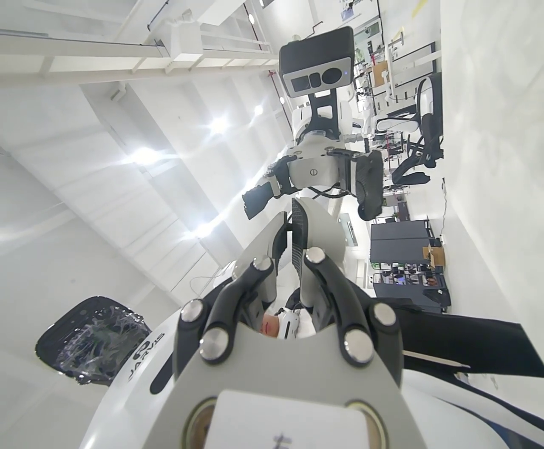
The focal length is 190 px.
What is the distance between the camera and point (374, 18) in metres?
4.833

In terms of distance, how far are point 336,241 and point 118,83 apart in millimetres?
5808

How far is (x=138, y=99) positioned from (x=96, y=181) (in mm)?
1884

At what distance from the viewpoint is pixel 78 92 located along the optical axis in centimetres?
350.7

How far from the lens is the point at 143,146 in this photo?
421.0 cm

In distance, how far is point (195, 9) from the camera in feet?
13.064

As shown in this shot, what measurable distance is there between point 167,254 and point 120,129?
9.440 ft

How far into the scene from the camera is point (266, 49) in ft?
20.545

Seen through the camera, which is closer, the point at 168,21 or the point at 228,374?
the point at 228,374

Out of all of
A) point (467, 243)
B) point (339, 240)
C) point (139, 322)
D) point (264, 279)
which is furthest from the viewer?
point (467, 243)

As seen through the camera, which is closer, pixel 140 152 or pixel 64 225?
pixel 64 225

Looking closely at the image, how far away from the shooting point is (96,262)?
12.175ft

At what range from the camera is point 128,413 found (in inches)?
11.32

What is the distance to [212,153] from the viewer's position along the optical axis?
16.368ft

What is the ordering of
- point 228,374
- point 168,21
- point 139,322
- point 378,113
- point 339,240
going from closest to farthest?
point 228,374 < point 339,240 < point 139,322 < point 378,113 < point 168,21

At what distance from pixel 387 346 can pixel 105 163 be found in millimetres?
5306

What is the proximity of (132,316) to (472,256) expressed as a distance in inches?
128.95

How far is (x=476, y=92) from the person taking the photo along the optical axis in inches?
8.56

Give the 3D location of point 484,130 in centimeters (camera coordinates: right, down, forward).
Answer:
(22.0, -8.9, 21.2)

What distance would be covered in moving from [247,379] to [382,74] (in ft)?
9.883

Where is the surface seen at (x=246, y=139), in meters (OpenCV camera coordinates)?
(-1.284, -2.142, 5.755)

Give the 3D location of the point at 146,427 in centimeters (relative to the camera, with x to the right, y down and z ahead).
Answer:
(-21.1, 32.4, 27.9)

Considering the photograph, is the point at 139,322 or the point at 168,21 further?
the point at 168,21
